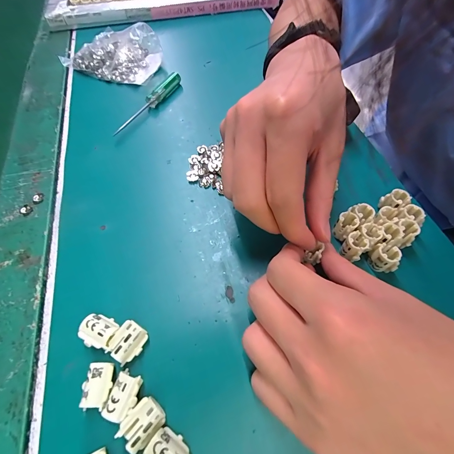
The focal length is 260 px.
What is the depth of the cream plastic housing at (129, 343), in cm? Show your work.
Edges: (141, 326), (114, 359)
Real size across the view: about 2.7 cm
Size in pixels = sqrt((141 - 114)^2 + (359 - 326)^2) = 43 px
Distance from the camera = focal length * real size / size in pixels = 260 * 2.7 / 43 = 16.3 cm
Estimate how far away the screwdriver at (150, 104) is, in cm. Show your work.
Edges: (114, 135), (179, 75)
Real size across the view: about 10.1 cm
Size in pixels = sqrt((179 - 114)^2 + (135 - 75)^2) = 88 px
Distance from the camera = focal length * real size / size in pixels = 260 * 10.1 / 88 = 29.8 cm
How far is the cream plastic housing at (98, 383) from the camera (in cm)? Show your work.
Edges: (100, 362), (93, 409)
Real size across the view: about 2.7 cm
Size in pixels = sqrt((100 - 93)^2 + (409 - 362)^2) = 48 px
Distance from the camera = focal length * real size / size in pixels = 260 * 2.7 / 48 = 14.6 cm
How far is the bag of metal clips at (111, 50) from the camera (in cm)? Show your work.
Edges: (61, 62), (158, 37)
Real size across the view: about 13.0 cm
Size in pixels = sqrt((158 - 61)^2 + (62 - 37)^2) = 100 px
Distance from the camera = focal length * real size / size in pixels = 260 * 13.0 / 100 = 33.8 cm
